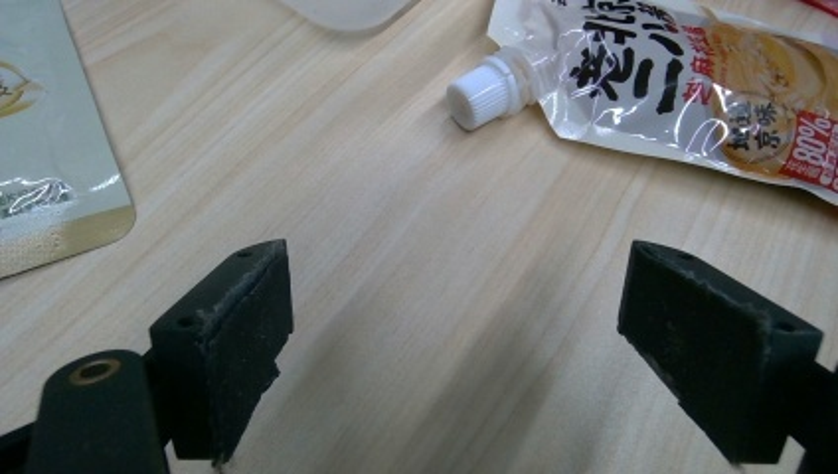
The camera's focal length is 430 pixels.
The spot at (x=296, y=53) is 0cm above the tabletop.
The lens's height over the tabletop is 12cm.
